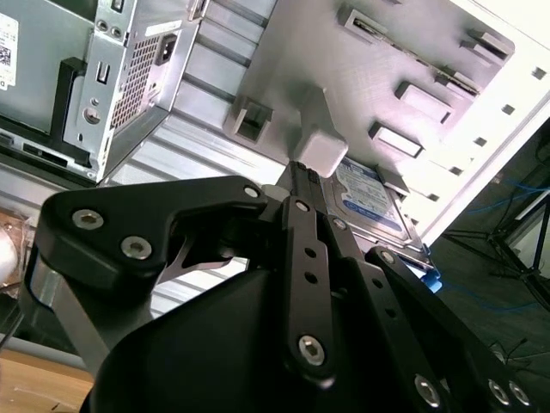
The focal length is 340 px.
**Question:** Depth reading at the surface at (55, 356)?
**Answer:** I'd estimate 86.5cm.

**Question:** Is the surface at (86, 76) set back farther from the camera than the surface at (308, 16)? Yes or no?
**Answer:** no

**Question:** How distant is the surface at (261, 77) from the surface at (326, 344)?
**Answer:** Estimated: 31.2cm.

